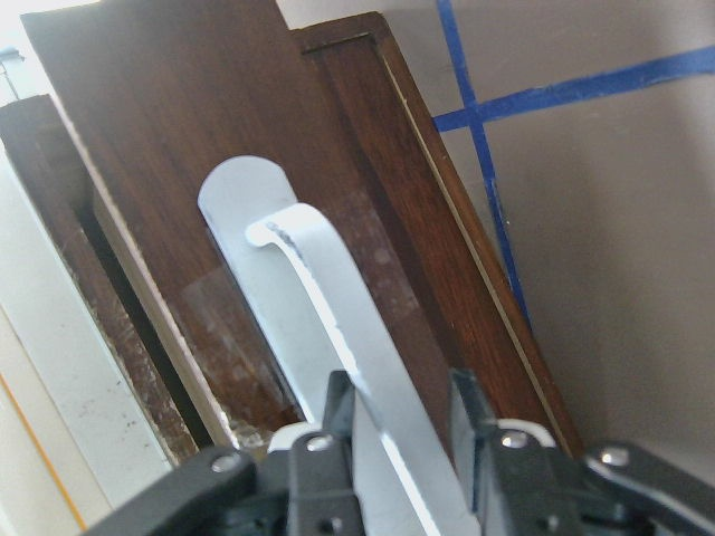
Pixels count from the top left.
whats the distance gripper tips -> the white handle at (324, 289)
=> 4.5 cm
